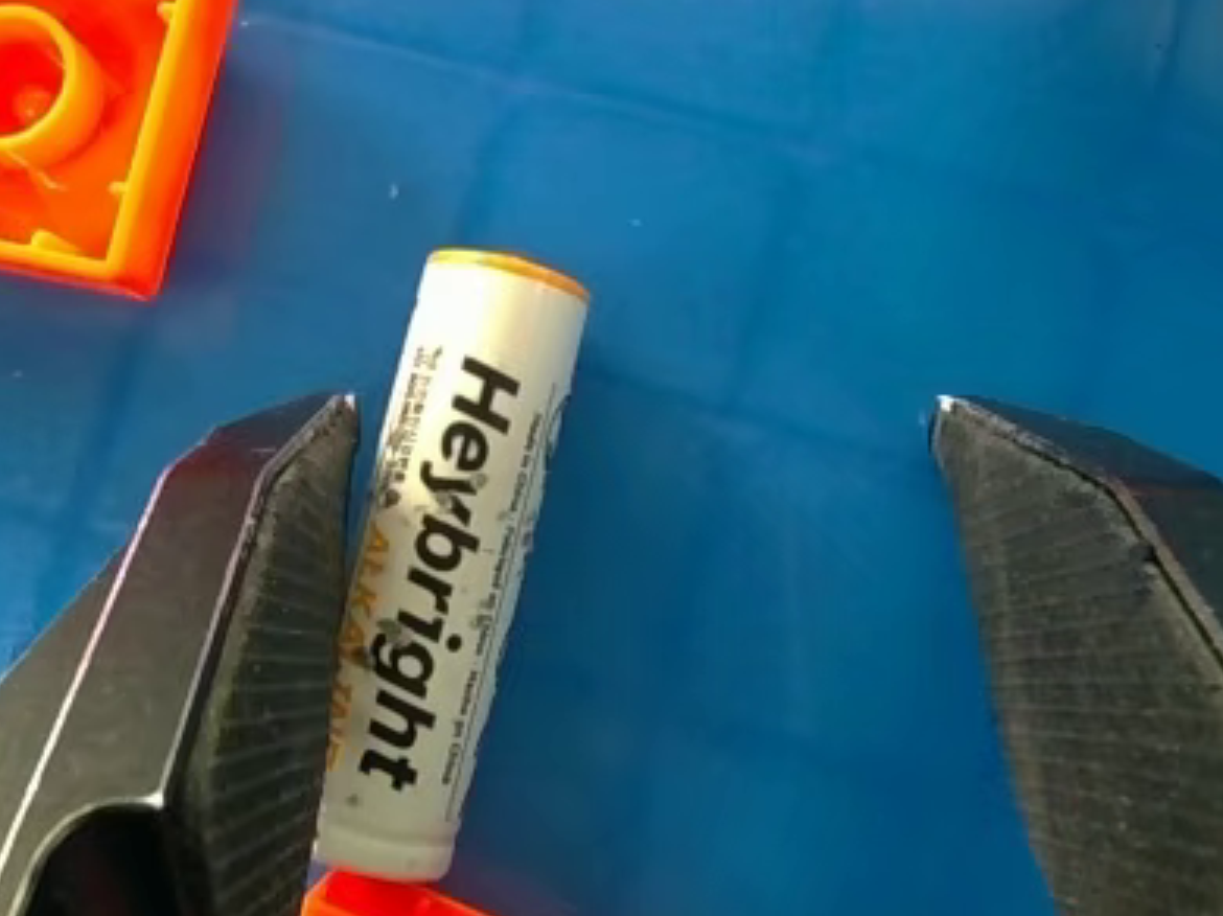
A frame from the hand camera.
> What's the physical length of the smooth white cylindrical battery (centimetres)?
5.0
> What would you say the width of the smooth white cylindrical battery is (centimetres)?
1.3
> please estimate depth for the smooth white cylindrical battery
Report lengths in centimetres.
9.9
